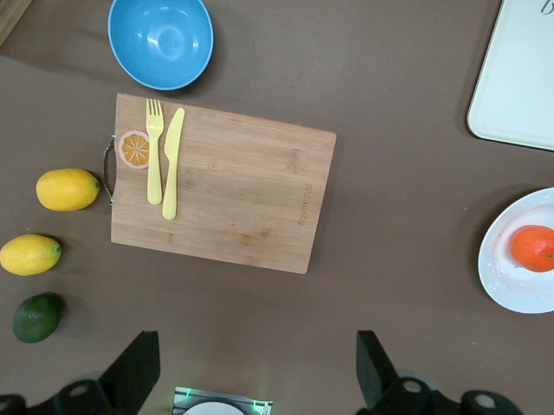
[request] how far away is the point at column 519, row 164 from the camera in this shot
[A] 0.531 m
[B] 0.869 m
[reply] A
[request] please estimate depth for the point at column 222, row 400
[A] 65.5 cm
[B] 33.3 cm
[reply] A
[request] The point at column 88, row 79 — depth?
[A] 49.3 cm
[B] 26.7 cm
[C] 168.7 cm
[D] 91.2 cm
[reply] A
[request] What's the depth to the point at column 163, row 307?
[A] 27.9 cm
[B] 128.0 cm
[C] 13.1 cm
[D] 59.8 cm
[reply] D
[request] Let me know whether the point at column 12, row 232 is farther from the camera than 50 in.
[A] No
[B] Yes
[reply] A
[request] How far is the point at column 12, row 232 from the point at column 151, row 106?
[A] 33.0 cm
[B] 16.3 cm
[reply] A
